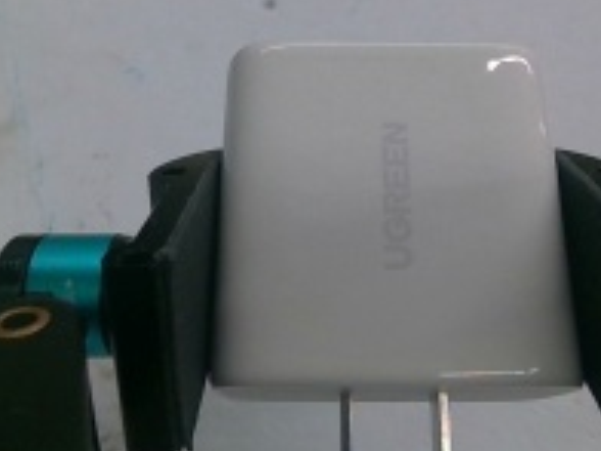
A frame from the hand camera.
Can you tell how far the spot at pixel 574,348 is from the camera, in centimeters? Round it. Roughly 9cm from the viewpoint.
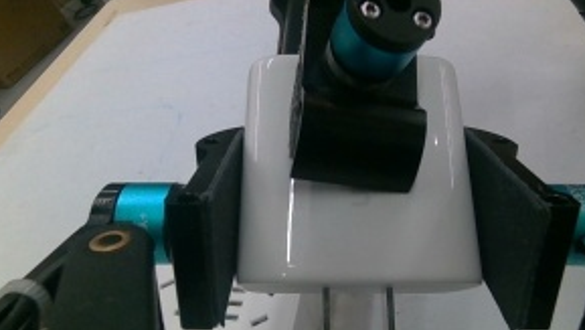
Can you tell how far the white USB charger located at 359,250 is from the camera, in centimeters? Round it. Roughly 8cm from the viewpoint.
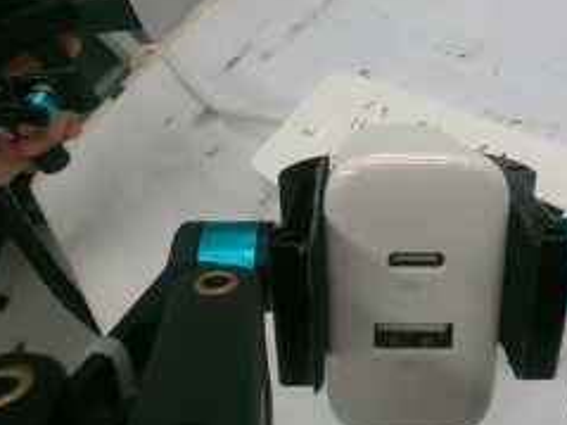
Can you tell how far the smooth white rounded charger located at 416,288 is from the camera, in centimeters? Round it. Roughly 9cm from the viewpoint.
